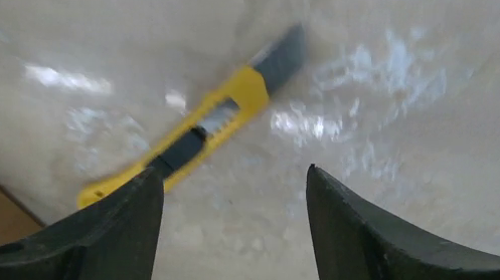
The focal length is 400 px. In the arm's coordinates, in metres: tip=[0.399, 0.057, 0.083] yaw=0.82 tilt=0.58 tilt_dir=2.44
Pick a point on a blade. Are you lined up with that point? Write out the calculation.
Blade: pixel (282, 58)
Going straight down, the gripper lands at: (238, 130)
Gap right in the image: about 0.021 m
Gap up in the image: about 0.036 m
Image right, in the arm's axes = (cos(yaw), sin(yaw)) = (cos(0.82), sin(0.82)) = (0.682, 0.731)
Image up, in the arm's axes = (-sin(yaw), cos(yaw)) = (-0.731, 0.682)
Move = gap right * image right + gap up * image up = 0.021 * (0.682, 0.731) + 0.036 * (-0.731, 0.682) = (-0.012, 0.040) m
New position = tip + move = (0.399, 0.057) + (-0.012, 0.040) = (0.387, 0.097) m
Length of the move = sqrt((-0.012)^2 + 0.040^2) = 0.042 m
Lined up (within 0.02 m)? 0.042 >= 0.02, so no
